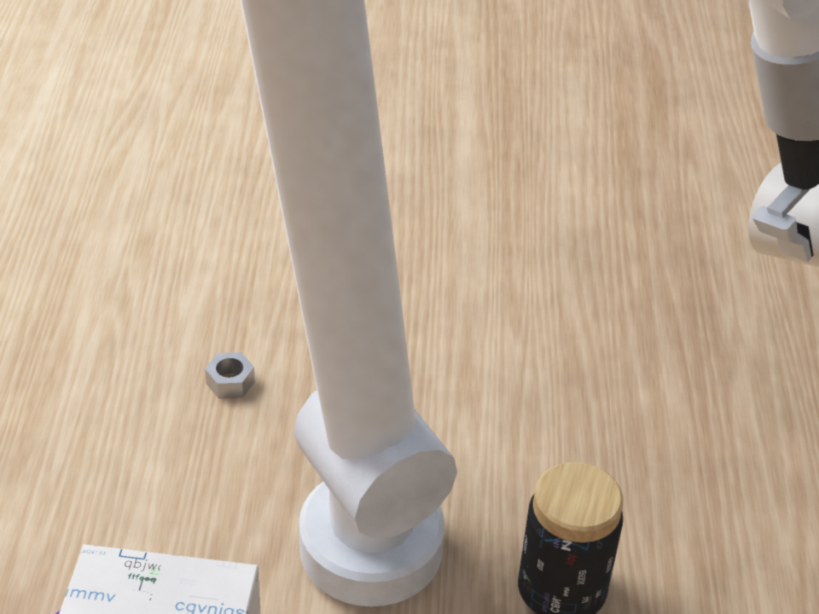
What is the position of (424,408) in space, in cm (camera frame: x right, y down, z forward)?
(1.1, 7.7, 112.0)

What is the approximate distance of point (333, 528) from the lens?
3.233 feet

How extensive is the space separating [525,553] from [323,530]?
136 mm

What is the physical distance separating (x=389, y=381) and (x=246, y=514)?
22.8cm

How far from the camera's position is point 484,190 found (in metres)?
1.315

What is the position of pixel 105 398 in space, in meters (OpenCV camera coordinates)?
(-0.229, 0.069, 1.114)

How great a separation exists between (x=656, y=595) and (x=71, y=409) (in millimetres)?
448

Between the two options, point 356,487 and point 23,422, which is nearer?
point 356,487

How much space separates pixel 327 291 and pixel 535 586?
0.927 feet

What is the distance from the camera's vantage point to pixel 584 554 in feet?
3.038

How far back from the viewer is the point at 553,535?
92.8cm

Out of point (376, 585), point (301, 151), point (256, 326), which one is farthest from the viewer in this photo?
point (256, 326)

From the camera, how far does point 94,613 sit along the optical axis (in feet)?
2.536

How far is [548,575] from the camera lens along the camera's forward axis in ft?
3.109

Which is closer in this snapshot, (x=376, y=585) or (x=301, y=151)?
(x=301, y=151)

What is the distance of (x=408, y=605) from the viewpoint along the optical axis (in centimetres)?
98.9

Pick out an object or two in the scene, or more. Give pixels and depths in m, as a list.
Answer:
- nut (229, 367): 1.134 m

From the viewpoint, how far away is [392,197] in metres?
1.303
